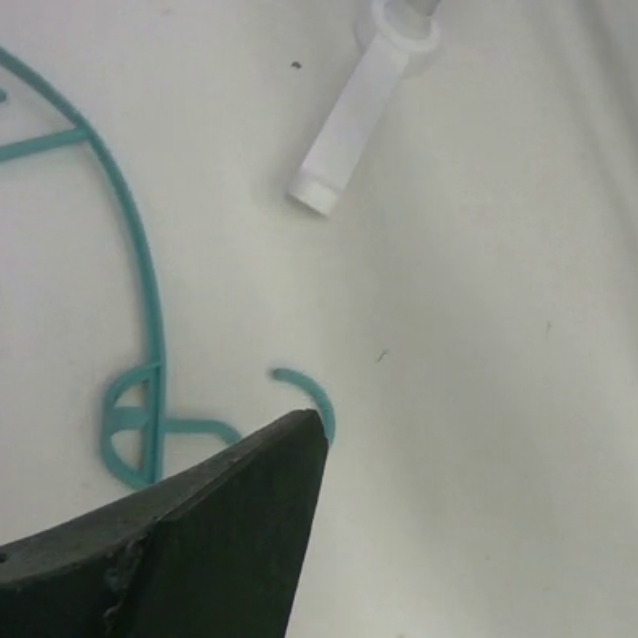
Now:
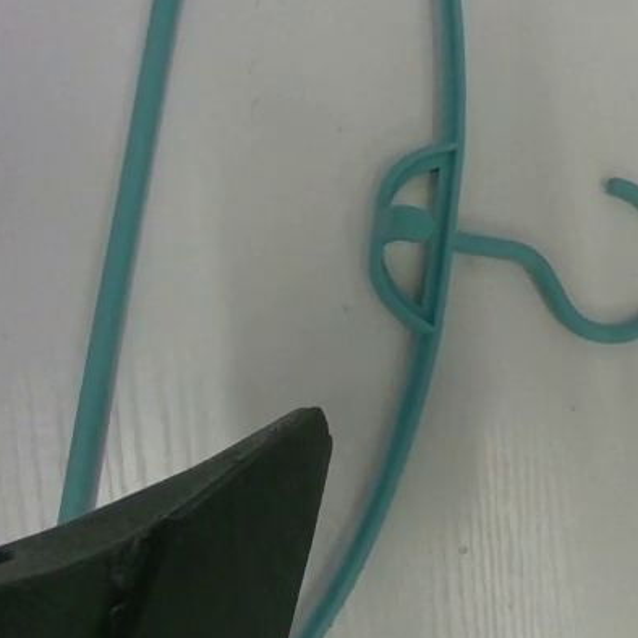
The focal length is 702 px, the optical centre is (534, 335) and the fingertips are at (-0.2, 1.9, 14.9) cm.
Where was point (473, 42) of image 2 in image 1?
[166, 295]
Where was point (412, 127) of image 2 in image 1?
[125, 355]
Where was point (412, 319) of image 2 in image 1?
[137, 483]
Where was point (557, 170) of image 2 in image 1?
[236, 368]
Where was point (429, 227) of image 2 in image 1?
[144, 418]
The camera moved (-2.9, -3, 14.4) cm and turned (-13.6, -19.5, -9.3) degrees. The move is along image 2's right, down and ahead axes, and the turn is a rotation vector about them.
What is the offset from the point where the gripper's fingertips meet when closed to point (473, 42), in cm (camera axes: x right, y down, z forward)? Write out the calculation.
In image 1: (166, 295)
Lens distortion: small
Without the rotation = (166, 295) rotated by (13.6, 19.5, 9.3) degrees = (446, 97)
Parallax in y = 97 - 42 = 55 px
Pixels from centre = 97 - 335 = -238 px
Depth = (focal length · move down - pixels from centre · move ahead) / parallax = (702 · (-3) - (-238) · 14.4) / 55 = (-2106 - (-3427.2)) / 55 = 1321.2 / 55 = 24.0 cm
Right of the camera = (x - centre x) · depth / focal length = (473 - 534) · 24.0 / 702 = -2.1 cm
Down from the camera = (y - centre y) · depth / focal length = (42 - 335) · 24.0 / 702 = -10.0 cm
Offset = (right, down, depth) - fingertips = (-2.1, -10.0, 24.0) - (-0.2, 1.9, 14.9) = (-1.9, -11.9, 9.1) cm
Would closing now pinch that exact spot? no
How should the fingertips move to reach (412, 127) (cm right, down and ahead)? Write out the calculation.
In image 1: (125, 355)
Lens distortion: small
Without the rotation = (125, 355) rotated by (13.6, 19.5, 9.3) degrees = (409, 151)
Parallax in y = 151 - 127 = 24 px
Pixels from centre = 151 - 335 = -184 px
Depth = (focal length · move down - pixels from centre · move ahead) / parallax = (702 · (-3) - (-184) · 14.4) / 24 = (-2106 - (-2649.6)) / 24 = 543.6 / 24 = 22.7 cm
Right of the camera = (x - centre x) · depth / focal length = (412 - 534) · 22.7 / 702 = -3.9 cm
Down from the camera = (y - centre y) · depth / focal length = (127 - 335) · 22.7 / 702 = -6.7 cm
Offset = (right, down, depth) - fingertips = (-3.9, -6.7, 22.7) - (-0.2, 1.9, 14.9) = (-3.7, -8.6, 7.8) cm
Would closing now pinch that exact spot? no
